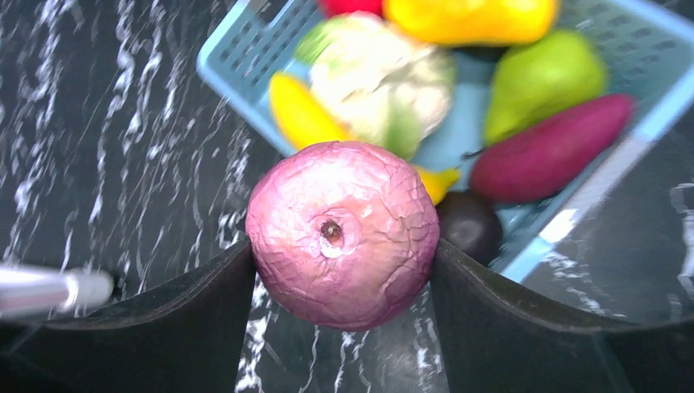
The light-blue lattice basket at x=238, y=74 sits 0.326 m from the camera.
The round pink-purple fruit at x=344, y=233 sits 0.119 m from the camera.
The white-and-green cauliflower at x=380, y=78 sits 0.245 m from the camera.
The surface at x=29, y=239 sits 0.436 m from the camera.
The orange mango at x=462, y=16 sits 0.232 m from the camera.
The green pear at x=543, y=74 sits 0.230 m from the camera.
